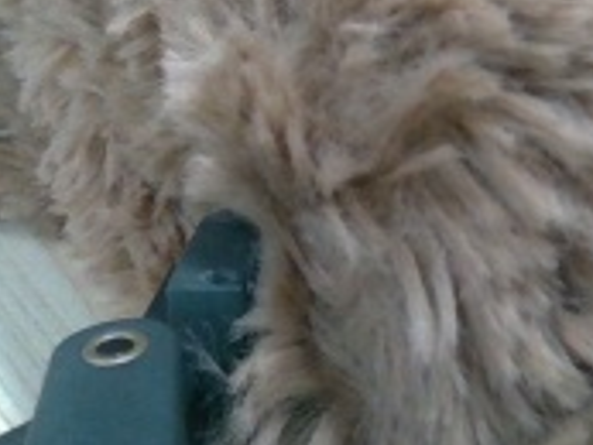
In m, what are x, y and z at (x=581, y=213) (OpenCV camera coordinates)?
(0.025, -0.001, 0.063)

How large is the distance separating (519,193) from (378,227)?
0.01m

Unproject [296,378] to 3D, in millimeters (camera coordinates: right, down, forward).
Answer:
(0, 15, 73)

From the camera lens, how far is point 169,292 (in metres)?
0.08

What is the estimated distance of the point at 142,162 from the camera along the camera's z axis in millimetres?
101

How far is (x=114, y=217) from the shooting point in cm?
11.3

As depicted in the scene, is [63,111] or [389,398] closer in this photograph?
[389,398]

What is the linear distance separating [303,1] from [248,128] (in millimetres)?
14

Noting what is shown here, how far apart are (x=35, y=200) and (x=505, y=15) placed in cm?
12.6

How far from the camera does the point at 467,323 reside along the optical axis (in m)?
0.07

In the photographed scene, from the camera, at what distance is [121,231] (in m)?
0.11

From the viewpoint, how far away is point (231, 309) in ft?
0.25

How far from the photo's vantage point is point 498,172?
0.07m

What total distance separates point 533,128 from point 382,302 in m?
0.02

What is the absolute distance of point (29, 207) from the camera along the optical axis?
0.548ft

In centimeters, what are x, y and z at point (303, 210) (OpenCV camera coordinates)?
(0.1, -0.1, 7.3)

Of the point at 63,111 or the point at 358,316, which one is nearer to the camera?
the point at 358,316

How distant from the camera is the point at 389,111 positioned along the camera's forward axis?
0.07 meters

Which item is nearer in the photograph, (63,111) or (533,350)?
(533,350)

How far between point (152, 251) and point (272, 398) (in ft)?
0.14
